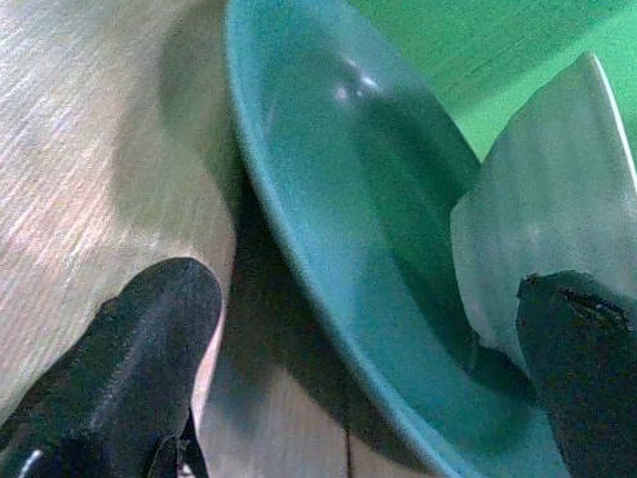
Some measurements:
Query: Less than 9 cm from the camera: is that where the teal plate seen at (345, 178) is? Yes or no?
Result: no
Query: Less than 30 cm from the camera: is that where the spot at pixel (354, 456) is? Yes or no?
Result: yes
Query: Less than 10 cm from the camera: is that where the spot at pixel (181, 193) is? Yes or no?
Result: no
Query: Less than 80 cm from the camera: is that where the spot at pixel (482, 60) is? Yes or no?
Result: yes
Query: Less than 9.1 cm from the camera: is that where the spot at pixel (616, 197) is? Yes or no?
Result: no
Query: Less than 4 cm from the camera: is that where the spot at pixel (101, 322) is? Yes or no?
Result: no
